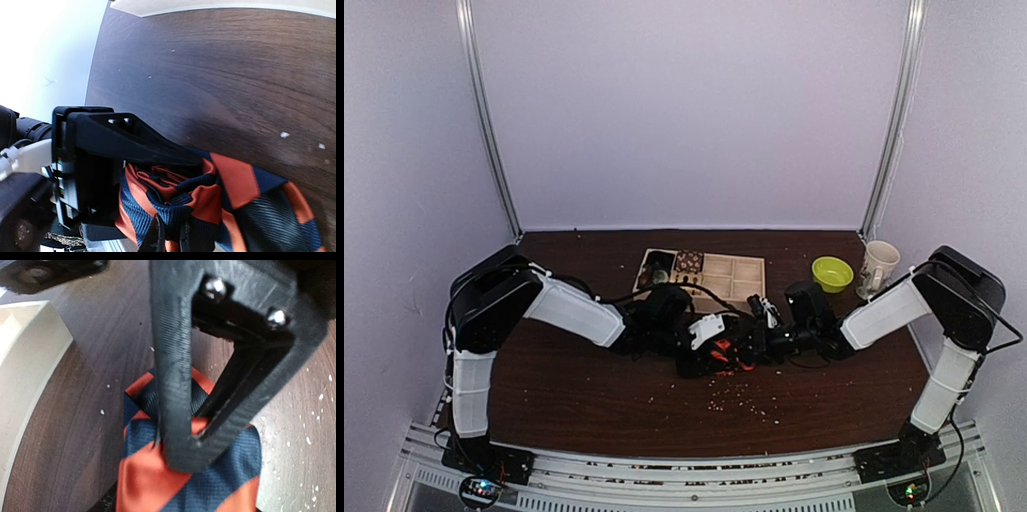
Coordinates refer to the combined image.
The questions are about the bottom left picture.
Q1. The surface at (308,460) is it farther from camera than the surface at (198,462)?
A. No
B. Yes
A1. B. Yes

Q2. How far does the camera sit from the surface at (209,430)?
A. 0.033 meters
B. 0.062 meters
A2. B. 0.062 meters

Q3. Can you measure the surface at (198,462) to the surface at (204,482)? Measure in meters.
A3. 0.009 meters

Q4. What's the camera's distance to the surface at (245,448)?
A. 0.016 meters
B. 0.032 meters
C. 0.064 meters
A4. C. 0.064 meters

